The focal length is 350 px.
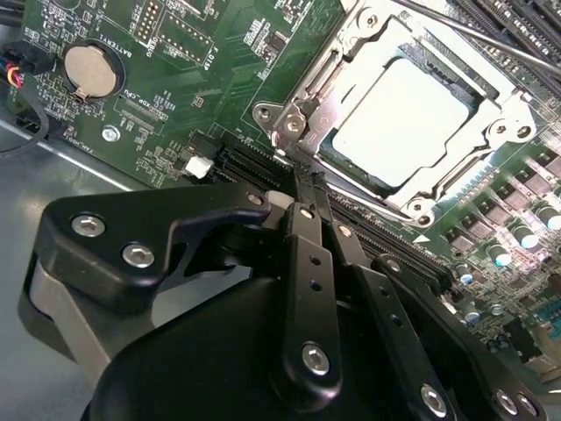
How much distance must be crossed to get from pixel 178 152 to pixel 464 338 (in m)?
0.131

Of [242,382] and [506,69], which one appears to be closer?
[242,382]

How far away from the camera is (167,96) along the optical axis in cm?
14.5

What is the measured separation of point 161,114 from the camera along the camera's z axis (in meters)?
0.149

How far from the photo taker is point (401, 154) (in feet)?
0.477

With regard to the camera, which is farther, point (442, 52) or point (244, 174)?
point (244, 174)

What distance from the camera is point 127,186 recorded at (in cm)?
16.5

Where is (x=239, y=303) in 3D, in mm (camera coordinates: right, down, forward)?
(-9, 21, 76)

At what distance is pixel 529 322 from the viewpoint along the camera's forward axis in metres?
0.207

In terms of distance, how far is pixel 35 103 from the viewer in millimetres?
133

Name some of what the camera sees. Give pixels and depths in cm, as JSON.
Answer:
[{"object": "motherboard", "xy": [176, 53], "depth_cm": 13.5}, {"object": "round coin battery", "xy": [90, 72], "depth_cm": 13.5}, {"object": "thin metal lever rod", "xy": [473, 36], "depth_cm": 12.5}, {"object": "cpu cover", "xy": [456, 171], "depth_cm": 15.1}]

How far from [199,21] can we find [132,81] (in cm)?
3.7

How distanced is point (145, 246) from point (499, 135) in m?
0.141

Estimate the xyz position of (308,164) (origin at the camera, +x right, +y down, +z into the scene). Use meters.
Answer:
(0.013, -0.020, 0.156)

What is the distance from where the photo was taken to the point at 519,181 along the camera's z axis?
0.155m

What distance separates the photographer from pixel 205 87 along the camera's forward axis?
14.2 centimetres

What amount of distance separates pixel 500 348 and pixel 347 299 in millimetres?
180

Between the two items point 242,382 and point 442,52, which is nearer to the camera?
point 242,382
